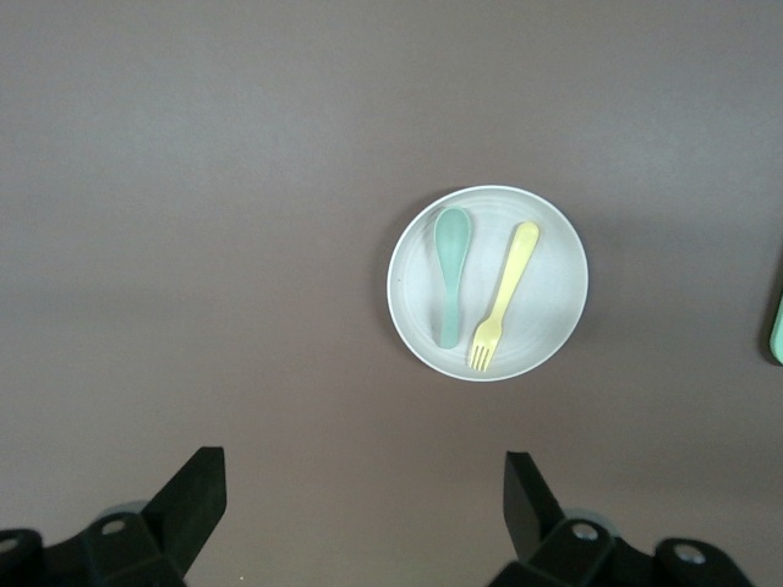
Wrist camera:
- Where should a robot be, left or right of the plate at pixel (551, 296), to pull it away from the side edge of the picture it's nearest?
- Left.
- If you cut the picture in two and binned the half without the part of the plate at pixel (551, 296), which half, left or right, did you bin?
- Left.
